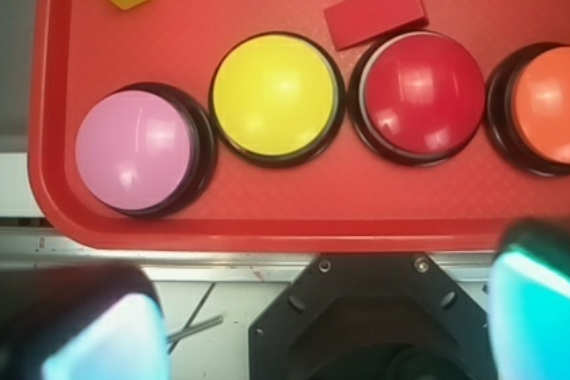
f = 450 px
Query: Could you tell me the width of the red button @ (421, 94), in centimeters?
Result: 7.9cm
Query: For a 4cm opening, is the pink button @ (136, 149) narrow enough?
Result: no
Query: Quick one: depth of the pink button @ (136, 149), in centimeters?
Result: 25.4cm
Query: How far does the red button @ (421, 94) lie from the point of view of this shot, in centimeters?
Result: 26.0cm
